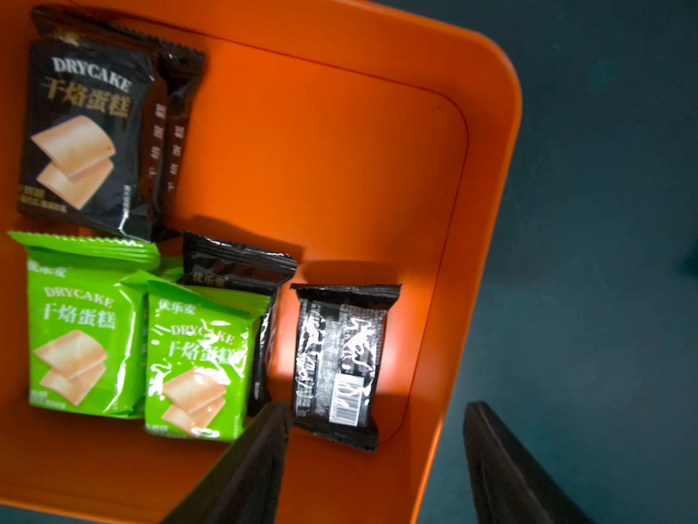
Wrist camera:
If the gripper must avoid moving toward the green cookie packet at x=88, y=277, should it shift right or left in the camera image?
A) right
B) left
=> A) right
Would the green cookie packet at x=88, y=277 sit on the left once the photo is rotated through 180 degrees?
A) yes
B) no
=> B) no
